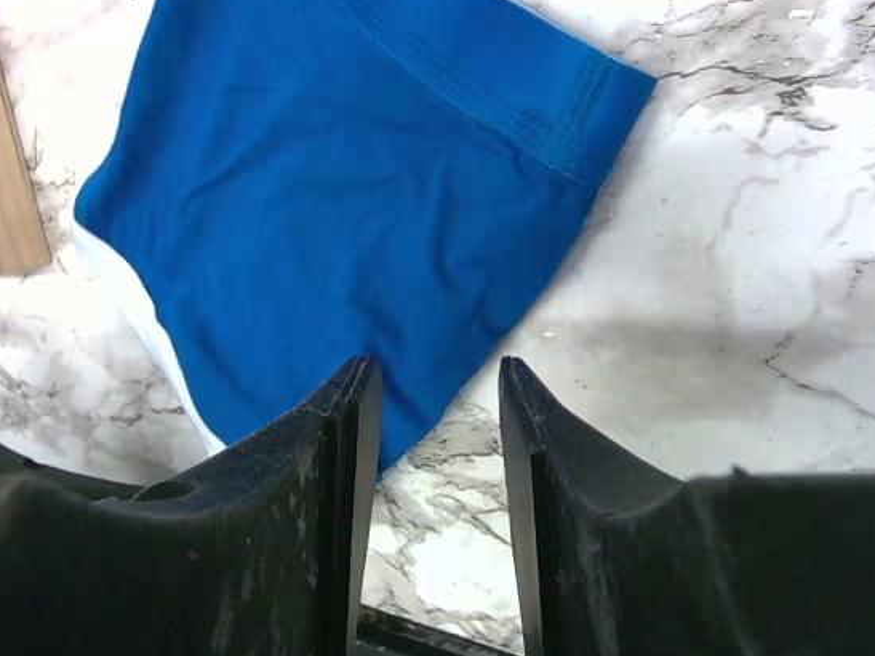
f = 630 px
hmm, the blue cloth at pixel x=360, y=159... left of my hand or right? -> Left
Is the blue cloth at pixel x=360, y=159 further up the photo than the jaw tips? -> Yes
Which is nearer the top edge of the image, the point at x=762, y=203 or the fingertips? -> The point at x=762, y=203
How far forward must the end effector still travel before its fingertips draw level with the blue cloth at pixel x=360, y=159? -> About 8.1 centimeters
